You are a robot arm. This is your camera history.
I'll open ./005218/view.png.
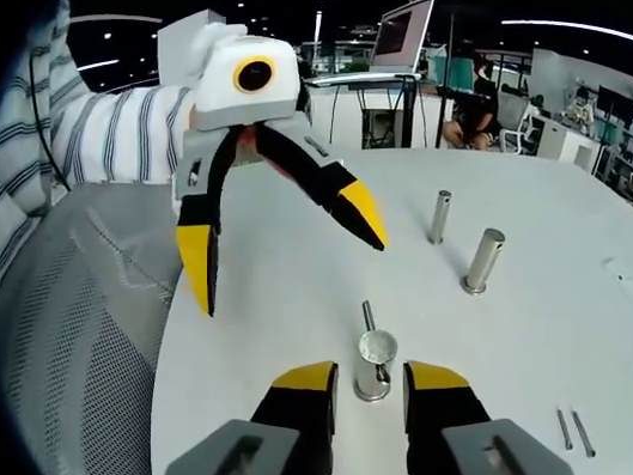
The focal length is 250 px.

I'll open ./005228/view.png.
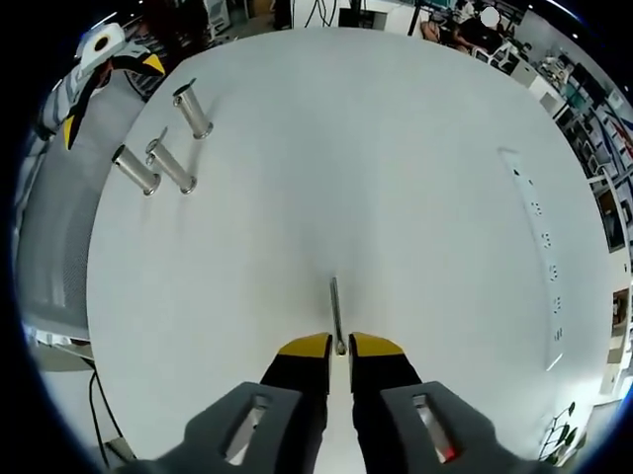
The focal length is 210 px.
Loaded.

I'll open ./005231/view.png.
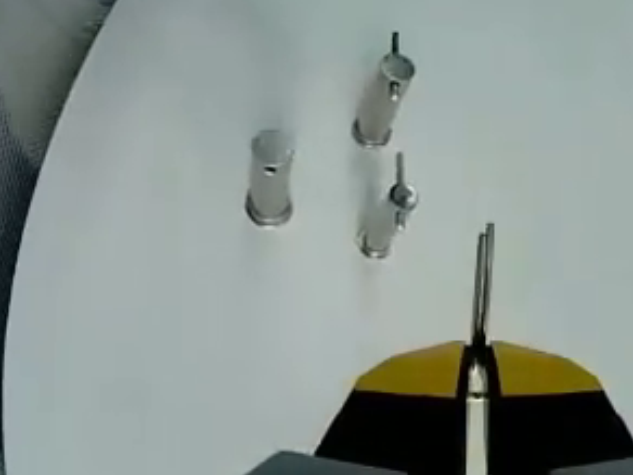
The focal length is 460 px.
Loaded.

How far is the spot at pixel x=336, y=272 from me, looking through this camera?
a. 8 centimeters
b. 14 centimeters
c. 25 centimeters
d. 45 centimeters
c
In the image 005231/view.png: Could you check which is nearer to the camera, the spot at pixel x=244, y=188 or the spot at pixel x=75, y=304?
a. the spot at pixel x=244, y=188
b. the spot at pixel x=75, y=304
b
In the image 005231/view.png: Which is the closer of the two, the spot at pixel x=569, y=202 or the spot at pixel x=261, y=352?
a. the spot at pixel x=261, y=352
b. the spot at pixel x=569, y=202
a
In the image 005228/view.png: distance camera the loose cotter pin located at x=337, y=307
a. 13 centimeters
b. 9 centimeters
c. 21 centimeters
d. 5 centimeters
a
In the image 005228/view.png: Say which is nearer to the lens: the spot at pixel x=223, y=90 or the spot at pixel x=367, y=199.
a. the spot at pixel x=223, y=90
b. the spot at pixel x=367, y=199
b
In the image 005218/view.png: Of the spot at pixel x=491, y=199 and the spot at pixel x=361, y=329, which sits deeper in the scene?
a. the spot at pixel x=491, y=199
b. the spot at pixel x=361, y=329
a
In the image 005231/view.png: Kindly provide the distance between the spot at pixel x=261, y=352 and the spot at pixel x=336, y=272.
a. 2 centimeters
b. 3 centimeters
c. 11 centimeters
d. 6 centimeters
d
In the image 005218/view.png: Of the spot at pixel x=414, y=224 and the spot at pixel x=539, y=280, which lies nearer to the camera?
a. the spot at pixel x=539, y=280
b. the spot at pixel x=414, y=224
a
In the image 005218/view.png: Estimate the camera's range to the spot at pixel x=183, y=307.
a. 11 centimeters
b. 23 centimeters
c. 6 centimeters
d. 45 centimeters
b
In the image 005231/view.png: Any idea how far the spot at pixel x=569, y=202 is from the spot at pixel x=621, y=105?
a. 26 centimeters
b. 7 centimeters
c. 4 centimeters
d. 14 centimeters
d
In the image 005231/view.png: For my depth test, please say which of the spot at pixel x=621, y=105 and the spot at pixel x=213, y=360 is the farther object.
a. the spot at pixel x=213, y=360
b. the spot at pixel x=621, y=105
b
